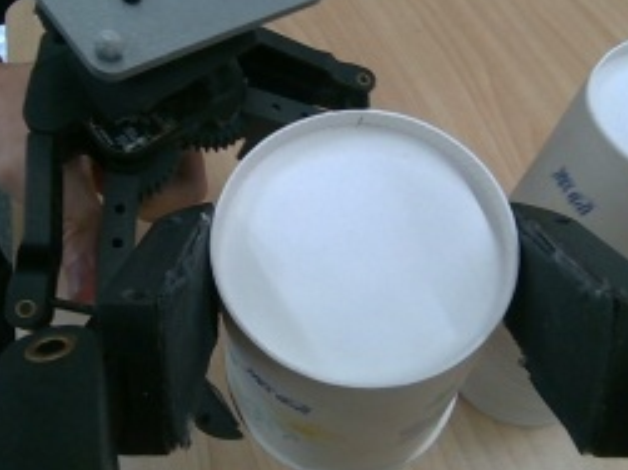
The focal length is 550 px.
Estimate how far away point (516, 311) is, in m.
0.094
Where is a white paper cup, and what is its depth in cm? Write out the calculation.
Pixel: (366, 243)
Opposite edges: (216, 220), (471, 354)
Apparent size = sqrt((471 - 216)**2 + (354 - 220)**2) = 288 px
Physical size ~ 4.6 cm
Depth = focal length * physical size / apparent size = 550 * 4.6 / 288 = 8.8 cm
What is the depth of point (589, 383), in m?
0.075
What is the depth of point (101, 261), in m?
0.157
